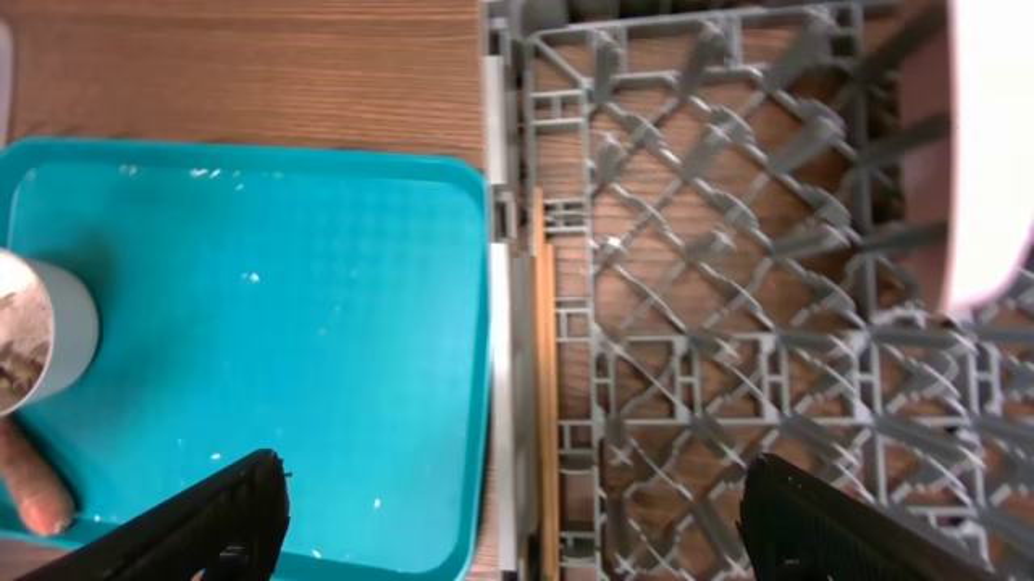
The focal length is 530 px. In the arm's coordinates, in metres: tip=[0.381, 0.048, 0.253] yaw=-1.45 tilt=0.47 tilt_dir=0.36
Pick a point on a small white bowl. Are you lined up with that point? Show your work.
Small white bowl: at (70, 317)
Spot straight below the gripper: (558, 354)
Gap right in the picture ≈ -0.348 m
Gap up in the picture ≈ 0.020 m
Picture right, in the arm's axes = (cos(yaw), sin(yaw)) = (cos(-1.45), sin(-1.45)) = (0.121, -0.993)
Picture up, in the arm's axes = (-sin(yaw), cos(yaw)) = (0.993, 0.121)
Move = gap right × picture right + gap up × picture up = -0.348 × (0.121, -0.993) + 0.020 × (0.993, 0.121) = (-0.022, 0.348) m
Target = tip + move = (0.381, 0.048) + (-0.022, 0.348) = (0.359, 0.396) m
Length of the move = √((-0.022)² + 0.348²) = 0.349 m
Lined up (within 0.02 m)? 0.349 ≥ 0.02, so no
